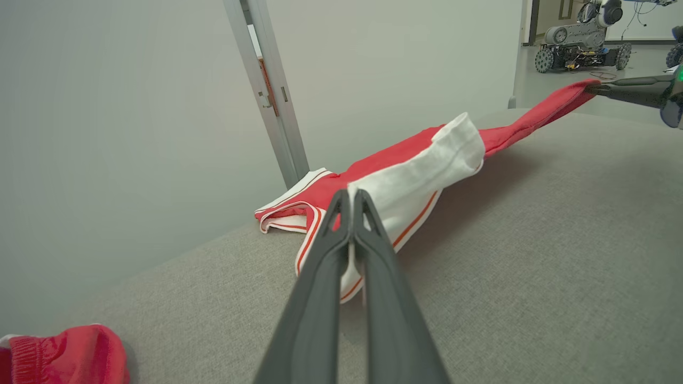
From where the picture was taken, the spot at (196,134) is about 0.558 metres away.
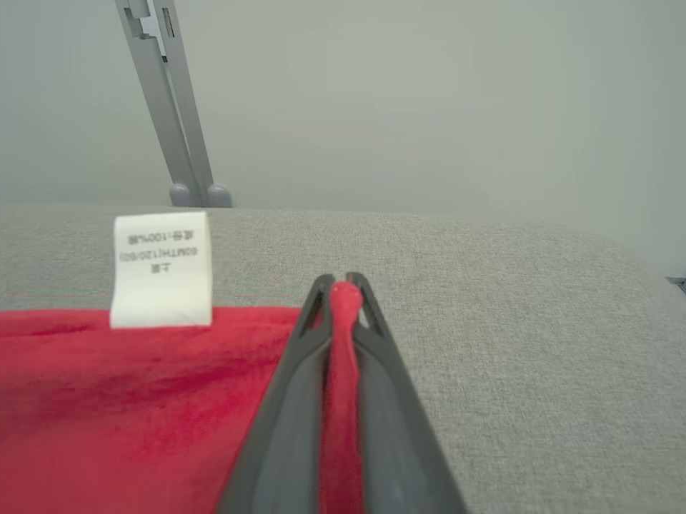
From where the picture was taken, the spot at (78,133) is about 0.560 metres away.
